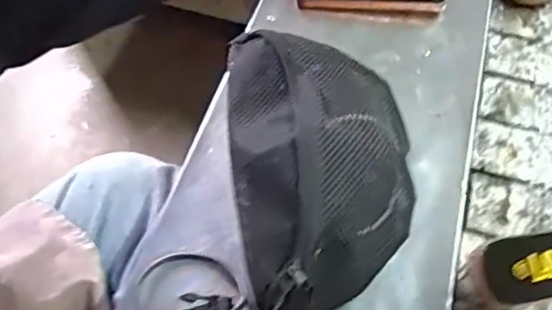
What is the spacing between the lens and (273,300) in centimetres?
41.8

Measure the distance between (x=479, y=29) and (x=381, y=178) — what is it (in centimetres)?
24.7

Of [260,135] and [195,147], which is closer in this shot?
[260,135]

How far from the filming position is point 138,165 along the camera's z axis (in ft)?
1.906

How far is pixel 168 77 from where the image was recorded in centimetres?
179.9

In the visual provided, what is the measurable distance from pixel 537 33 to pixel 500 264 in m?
0.327

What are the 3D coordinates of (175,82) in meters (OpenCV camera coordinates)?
(-0.300, -0.219, 1.796)

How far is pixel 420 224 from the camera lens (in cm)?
48.0

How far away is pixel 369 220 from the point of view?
1.480 feet

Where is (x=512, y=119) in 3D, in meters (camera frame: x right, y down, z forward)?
(0.243, -0.036, 0.576)

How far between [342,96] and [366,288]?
178 mm

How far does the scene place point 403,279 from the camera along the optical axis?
1.486ft

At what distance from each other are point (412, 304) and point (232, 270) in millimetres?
144

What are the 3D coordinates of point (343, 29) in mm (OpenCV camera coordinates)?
(73, -135, 617)

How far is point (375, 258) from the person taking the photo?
44.2cm

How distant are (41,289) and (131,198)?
0.106m

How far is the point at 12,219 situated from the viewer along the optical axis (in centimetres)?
55.9

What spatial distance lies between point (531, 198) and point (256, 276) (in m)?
0.277

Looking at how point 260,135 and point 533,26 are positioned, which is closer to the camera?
point 260,135

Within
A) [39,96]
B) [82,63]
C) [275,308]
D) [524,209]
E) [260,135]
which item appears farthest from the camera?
[82,63]

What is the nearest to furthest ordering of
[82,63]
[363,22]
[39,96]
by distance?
[363,22]
[39,96]
[82,63]

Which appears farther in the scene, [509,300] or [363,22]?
[363,22]

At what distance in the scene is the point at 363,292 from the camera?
1.452ft
